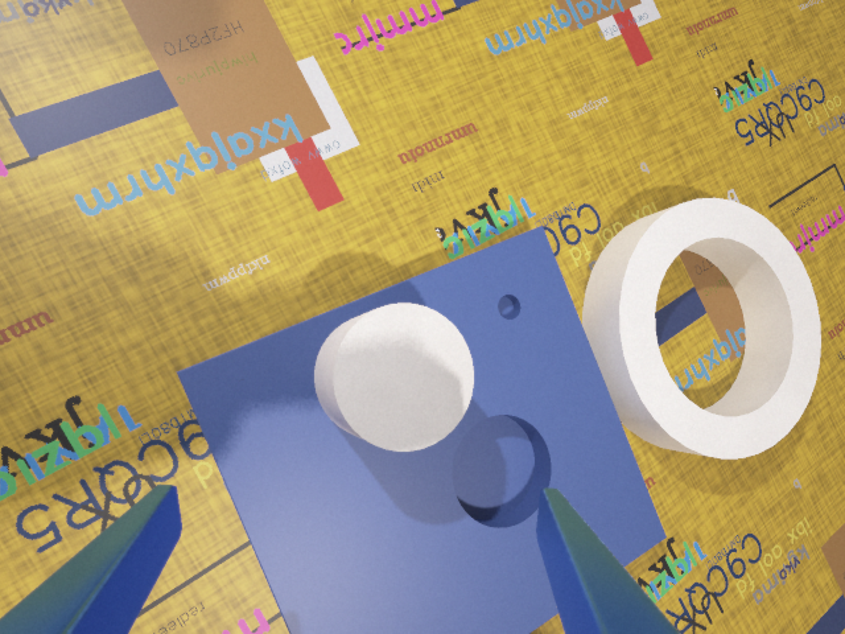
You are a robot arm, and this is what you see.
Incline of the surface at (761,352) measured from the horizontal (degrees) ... 90
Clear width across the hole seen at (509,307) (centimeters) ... 1
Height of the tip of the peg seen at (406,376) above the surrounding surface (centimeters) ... 3
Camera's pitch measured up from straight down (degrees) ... 20
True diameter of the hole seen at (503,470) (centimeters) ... 4
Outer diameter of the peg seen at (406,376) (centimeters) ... 4
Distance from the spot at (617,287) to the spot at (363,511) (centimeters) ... 13
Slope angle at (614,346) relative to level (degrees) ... 90
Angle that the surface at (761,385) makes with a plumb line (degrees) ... 0
